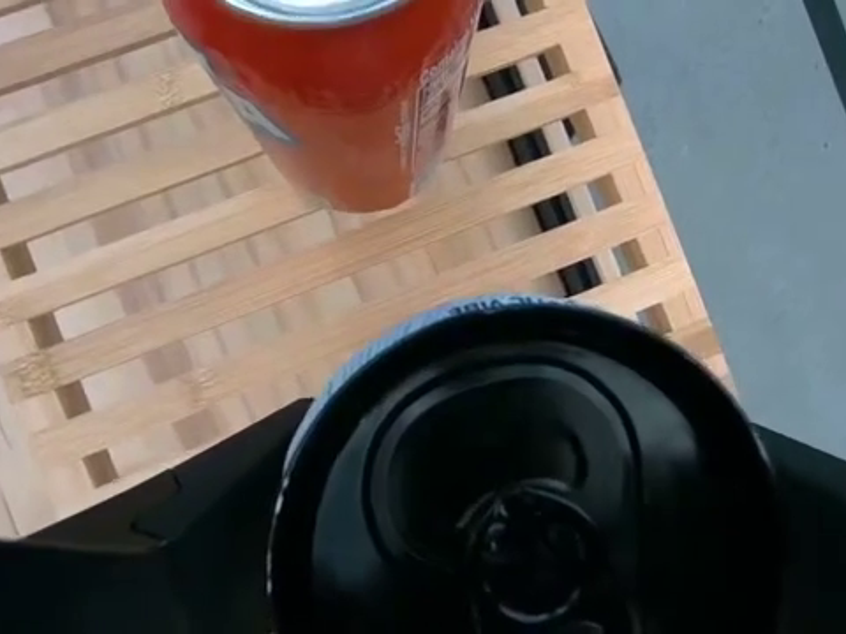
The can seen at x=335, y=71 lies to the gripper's left.
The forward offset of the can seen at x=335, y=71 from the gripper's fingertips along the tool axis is seventeen millimetres.
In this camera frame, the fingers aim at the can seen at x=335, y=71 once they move up.
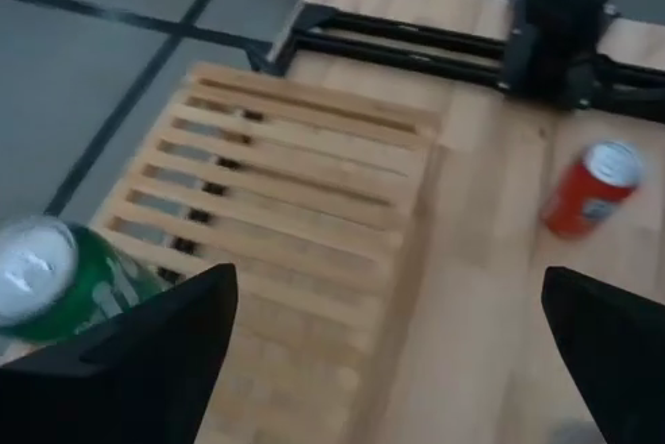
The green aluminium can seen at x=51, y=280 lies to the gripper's left.
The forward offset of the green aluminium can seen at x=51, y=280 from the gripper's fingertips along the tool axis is eighty-nine millimetres.
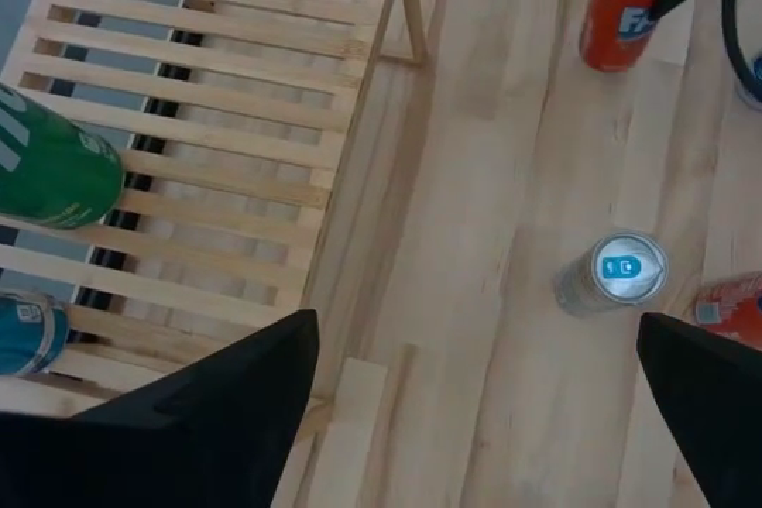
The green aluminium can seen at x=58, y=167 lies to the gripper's left.
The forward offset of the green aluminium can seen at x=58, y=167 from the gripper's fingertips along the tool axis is one hundred fifty-one millimetres.
